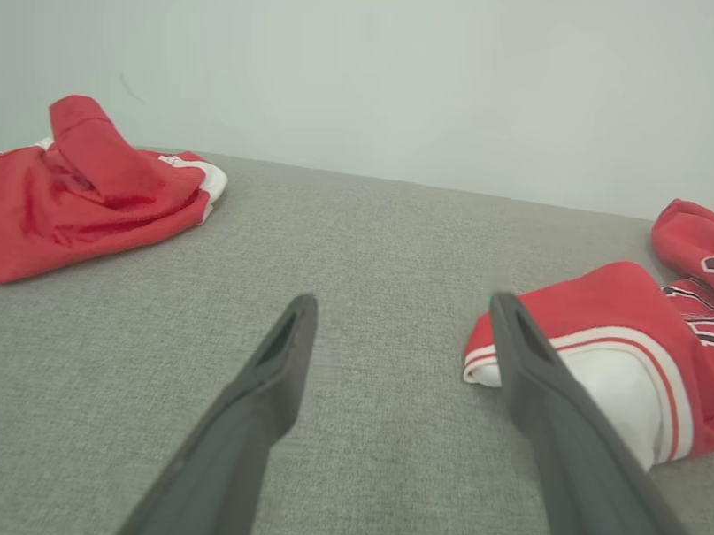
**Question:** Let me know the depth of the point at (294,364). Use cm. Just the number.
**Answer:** 8.7

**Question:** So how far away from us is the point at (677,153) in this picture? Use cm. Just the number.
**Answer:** 60.6

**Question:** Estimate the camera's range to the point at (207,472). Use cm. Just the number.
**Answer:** 6.4

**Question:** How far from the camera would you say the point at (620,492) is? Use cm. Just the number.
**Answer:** 5.7

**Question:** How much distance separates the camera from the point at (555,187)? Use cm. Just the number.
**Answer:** 65.3

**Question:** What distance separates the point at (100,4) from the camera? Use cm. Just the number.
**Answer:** 60.6

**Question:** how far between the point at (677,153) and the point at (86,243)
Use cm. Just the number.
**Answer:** 74.4

